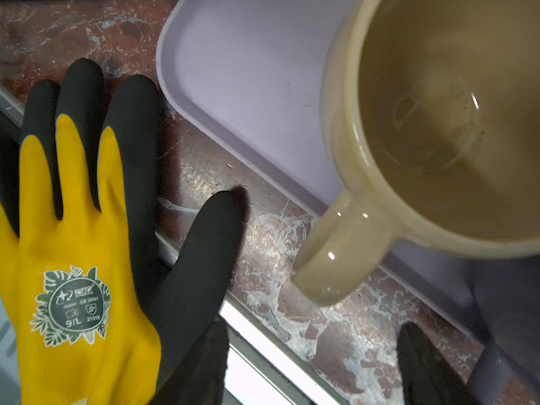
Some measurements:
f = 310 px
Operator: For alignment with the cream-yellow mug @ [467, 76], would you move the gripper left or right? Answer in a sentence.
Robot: The lateral correction needed for the cream-yellow mug is to the right.
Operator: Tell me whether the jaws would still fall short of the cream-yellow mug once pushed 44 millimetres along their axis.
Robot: Yes.
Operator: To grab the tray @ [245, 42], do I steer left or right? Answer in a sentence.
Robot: Relative to the gripper, the tray @ [245, 42] is on the left.
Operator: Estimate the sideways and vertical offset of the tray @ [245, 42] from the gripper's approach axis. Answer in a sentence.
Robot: In the tool frame, pointing the fingers straight at the tray @ [245, 42] calls for a shift of 34 millimetres left and 63 millimetres up.
